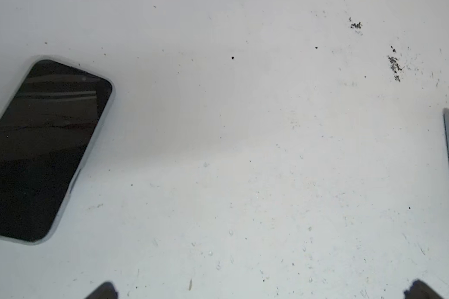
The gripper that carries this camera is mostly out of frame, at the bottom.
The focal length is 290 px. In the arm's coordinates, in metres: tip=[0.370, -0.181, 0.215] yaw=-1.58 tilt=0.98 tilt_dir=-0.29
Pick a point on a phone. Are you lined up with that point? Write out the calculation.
Phone: pixel (8, 201)
Spot straight below the gripper: (174, 288)
Gap right in the image ≈ -0.136 m
Gap up in the image ≈ 0.059 m
Image right, in the arm's axes = (cos(yaw), sin(yaw)) = (cos(-1.58), sin(-1.58)) = (-0.009, -1.000)
Image up, in the arm's axes = (-sin(yaw), cos(yaw)) = (1.000, -0.009)
Move = gap right · image right + gap up · image up = -0.136 · (-0.009, -1.000) + 0.059 · (1.000, -0.009) = (0.060, 0.135) m
New position = tip + move = (0.370, -0.181) + (0.060, 0.135) = (0.430, -0.046) m
Length of the move = √(0.060² + 0.135²) = 0.148 m
Lined up (within 0.02 m)? 0.148 ≥ 0.02, so no
